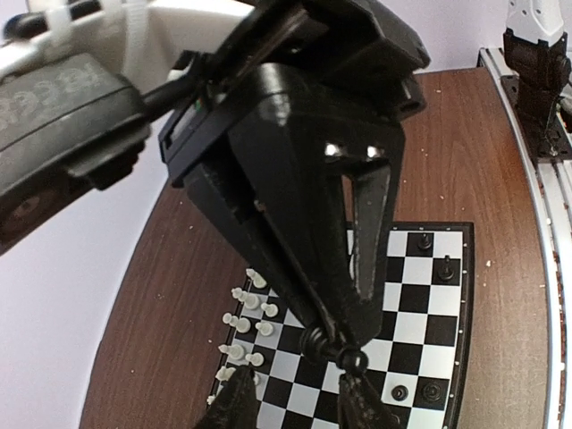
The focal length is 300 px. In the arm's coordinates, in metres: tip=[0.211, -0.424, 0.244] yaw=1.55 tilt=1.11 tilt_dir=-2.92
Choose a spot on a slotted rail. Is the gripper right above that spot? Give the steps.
Slotted rail: at (554, 269)
Spot straight below the gripper: (392, 396)
Offset right in the picture ≈ 0.200 m
Offset up in the picture ≈ 0.093 m
Picture right, in the arm's axes = (cos(yaw), sin(yaw)) = (cos(1.55), sin(1.55)) = (0.021, 1.000)
Picture up, in the arm's axes = (-sin(yaw), cos(yaw)) = (-1.000, 0.021)
Move = offset right × picture right + offset up × picture up = 0.200 × (0.021, 1.000) + 0.093 × (-1.000, 0.021) = (-0.089, 0.202) m
New position = tip + move = (0.211, -0.424) + (-0.089, 0.202) = (0.122, -0.222) m
Distance to move = √((-0.089)² + 0.202²) = 0.221 m
Lined up (within 0.02 m)? 0.221 ≥ 0.02, so no
